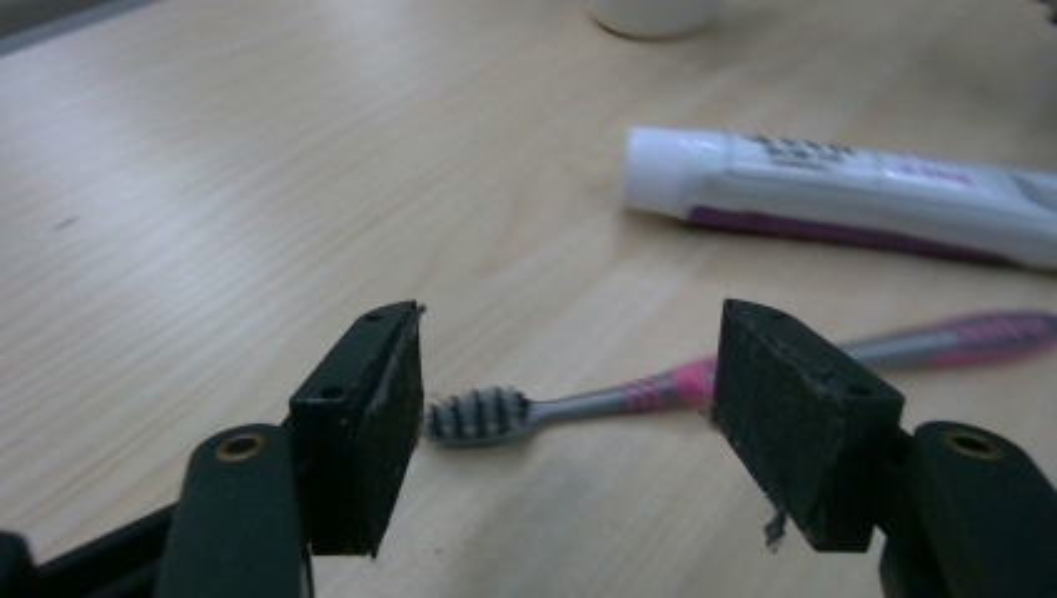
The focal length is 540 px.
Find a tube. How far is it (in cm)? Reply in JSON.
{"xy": [736, 180], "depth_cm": 16.7}
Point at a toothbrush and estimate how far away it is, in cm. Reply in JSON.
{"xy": [489, 417], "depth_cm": 13.9}
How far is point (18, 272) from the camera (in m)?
0.200
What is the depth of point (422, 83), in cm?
27.0
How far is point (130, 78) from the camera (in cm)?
29.4
